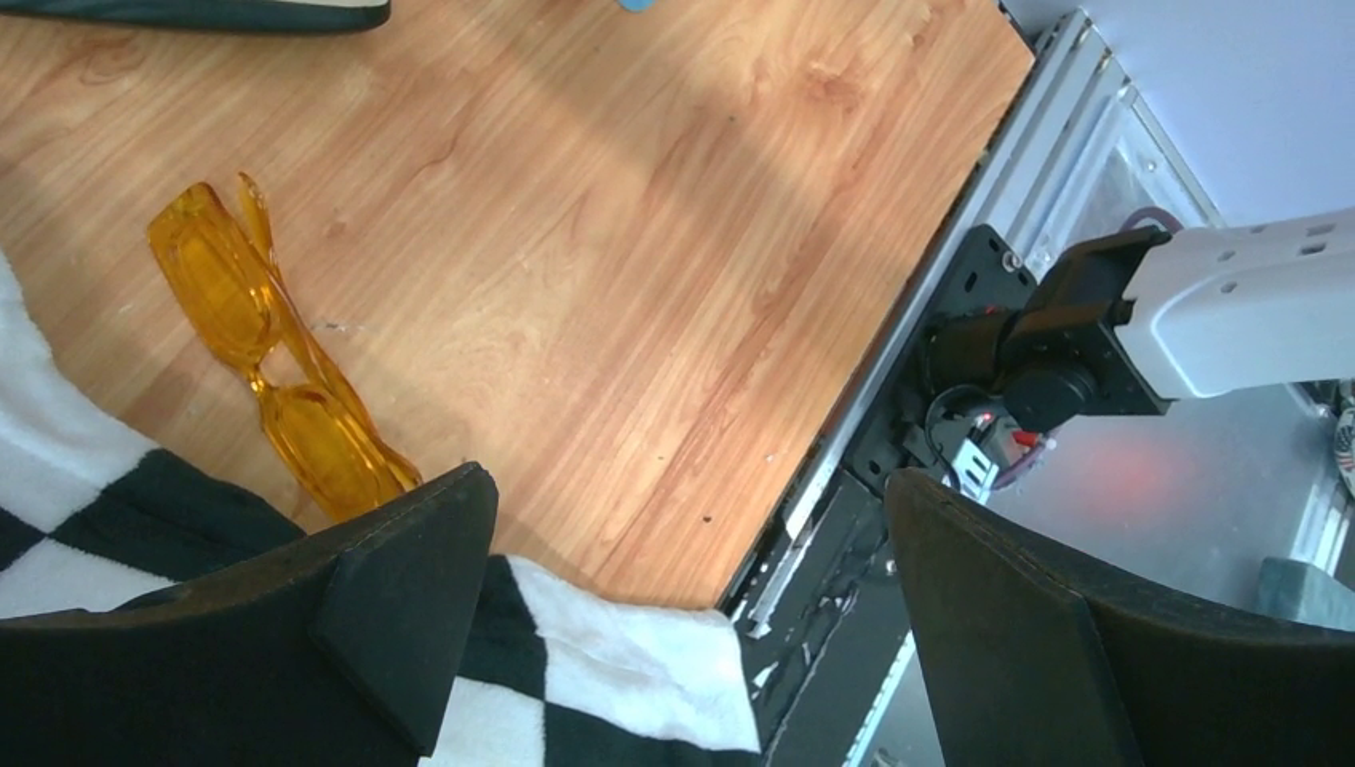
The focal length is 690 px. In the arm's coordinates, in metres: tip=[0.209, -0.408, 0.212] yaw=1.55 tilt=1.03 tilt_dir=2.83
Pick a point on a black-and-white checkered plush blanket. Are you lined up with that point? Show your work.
Black-and-white checkered plush blanket: pixel (600, 683)
Spot straight below the gripper: (510, 460)
Offset right in the picture ≈ 0.024 m
Offset up in the picture ≈ -0.085 m
Picture right, in the arm's axes = (cos(yaw), sin(yaw)) = (cos(1.55), sin(1.55)) = (0.021, 1.000)
Picture up, in the arm's axes = (-sin(yaw), cos(yaw)) = (-1.000, 0.021)
Move = offset right × picture right + offset up × picture up = 0.024 × (0.021, 1.000) + (-0.085) × (-1.000, 0.021) = (0.086, 0.022) m
Goal = tip + move = (0.209, -0.408) + (0.086, 0.022) = (0.295, -0.386) m
Distance to move = √(0.086² + 0.022²) = 0.089 m
Lined up (within 0.02 m)? 0.089 ≥ 0.02, so no
